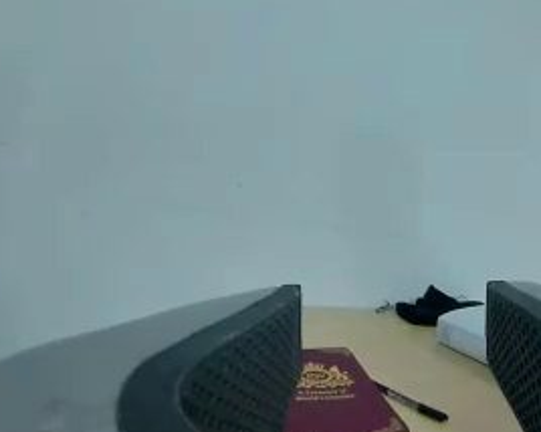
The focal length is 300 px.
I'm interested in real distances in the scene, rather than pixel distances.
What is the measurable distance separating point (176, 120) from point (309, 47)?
1.294 ft

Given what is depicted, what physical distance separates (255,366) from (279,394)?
0.02 meters

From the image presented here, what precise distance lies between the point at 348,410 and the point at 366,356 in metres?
0.24

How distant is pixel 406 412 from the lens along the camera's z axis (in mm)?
399

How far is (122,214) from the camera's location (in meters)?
0.81

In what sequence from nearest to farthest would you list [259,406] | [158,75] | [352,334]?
[259,406]
[352,334]
[158,75]

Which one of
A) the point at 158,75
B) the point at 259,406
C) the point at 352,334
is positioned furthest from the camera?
the point at 158,75

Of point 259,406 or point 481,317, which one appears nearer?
point 259,406

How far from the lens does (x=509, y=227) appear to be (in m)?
0.79

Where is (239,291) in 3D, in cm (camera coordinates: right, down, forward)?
(-8.1, 18.9, 81.9)

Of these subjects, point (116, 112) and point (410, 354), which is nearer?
point (410, 354)

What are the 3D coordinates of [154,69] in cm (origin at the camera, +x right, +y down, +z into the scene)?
(-32.0, -35.4, 76.4)

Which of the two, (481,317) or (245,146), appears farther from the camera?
(245,146)

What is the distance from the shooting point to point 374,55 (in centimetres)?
74.1

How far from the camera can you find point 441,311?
0.73m

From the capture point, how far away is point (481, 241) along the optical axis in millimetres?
793

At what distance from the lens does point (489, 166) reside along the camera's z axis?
0.77 m

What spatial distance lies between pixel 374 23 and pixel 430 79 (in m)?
0.24

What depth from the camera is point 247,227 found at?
0.80 metres

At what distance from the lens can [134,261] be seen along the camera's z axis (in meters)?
0.81

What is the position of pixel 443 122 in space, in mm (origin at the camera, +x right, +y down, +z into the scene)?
(490, -264, 757)

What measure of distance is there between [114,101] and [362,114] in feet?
2.14

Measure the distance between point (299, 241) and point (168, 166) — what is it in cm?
37.2
